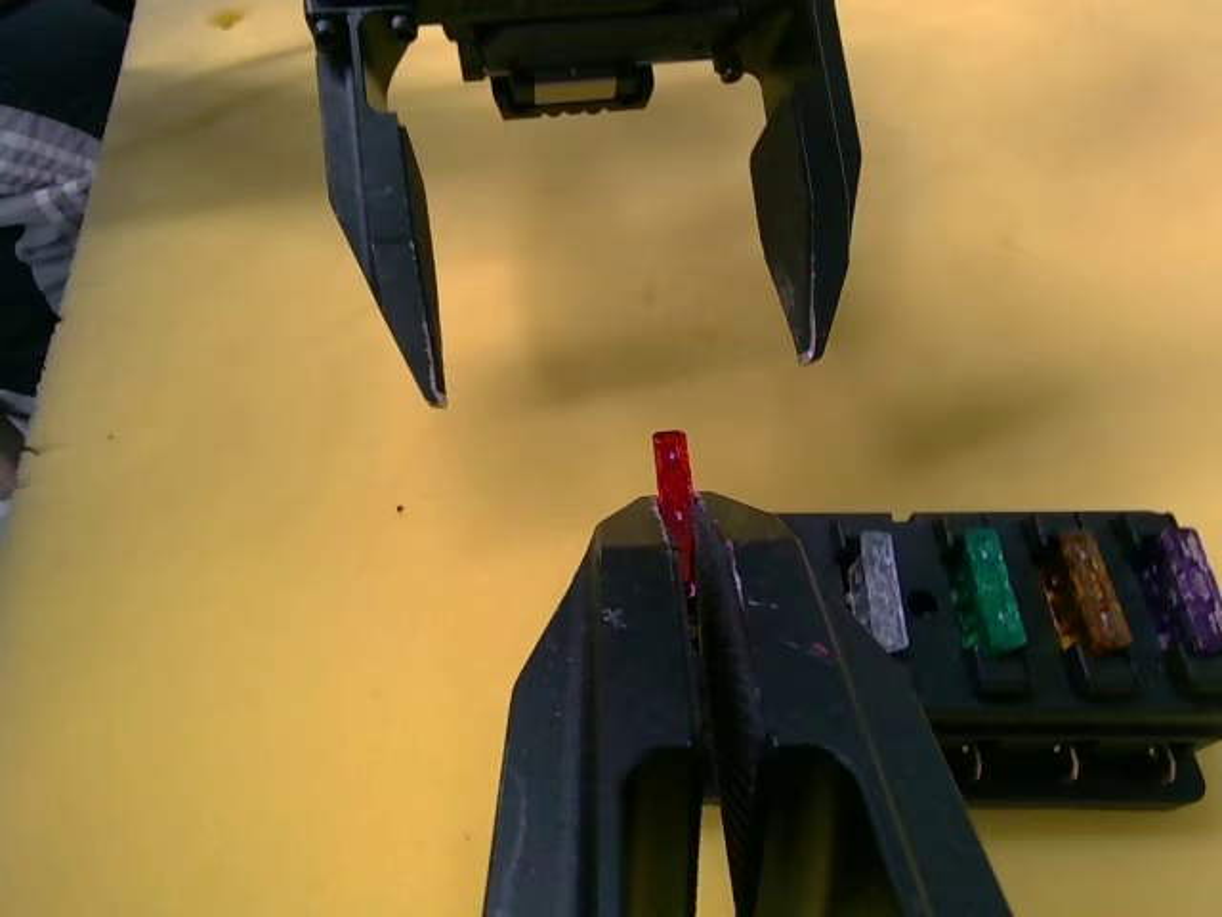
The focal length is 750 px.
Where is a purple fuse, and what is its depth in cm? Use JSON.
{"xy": [1190, 583], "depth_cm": 11.9}
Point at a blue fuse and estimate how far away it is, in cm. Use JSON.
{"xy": [875, 600], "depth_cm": 12.2}
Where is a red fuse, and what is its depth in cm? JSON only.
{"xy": [676, 497], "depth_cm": 10.0}
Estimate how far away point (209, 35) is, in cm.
28.8
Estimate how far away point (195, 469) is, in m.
0.180
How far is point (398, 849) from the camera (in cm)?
13.2
